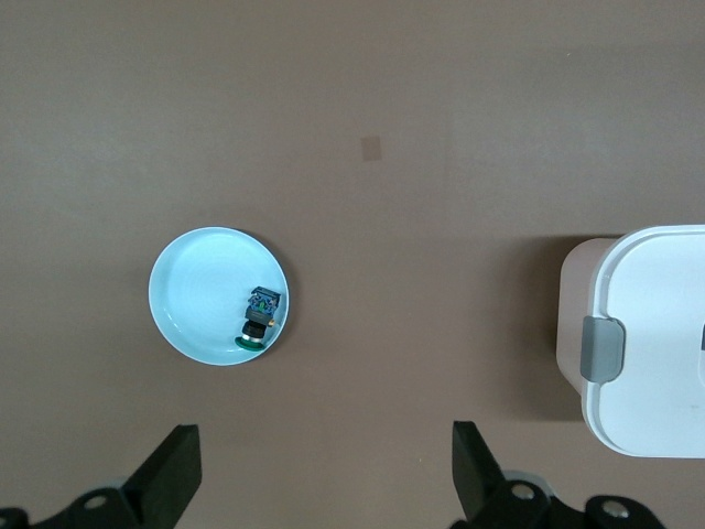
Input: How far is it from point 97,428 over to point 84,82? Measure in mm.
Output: Just about 474 millimeters.
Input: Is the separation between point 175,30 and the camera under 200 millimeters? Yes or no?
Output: No.
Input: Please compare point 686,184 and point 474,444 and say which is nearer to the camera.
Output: Point 474,444, by the look of it.
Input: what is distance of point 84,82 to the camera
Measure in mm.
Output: Point 84,82 sits about 541 millimeters away.
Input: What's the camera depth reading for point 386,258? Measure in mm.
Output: That's 560 millimeters.
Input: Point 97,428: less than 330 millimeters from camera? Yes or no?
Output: No.
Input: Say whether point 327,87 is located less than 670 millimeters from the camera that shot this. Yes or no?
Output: Yes.
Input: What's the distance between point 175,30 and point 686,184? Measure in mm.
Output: Roughly 671 millimeters in a straight line.
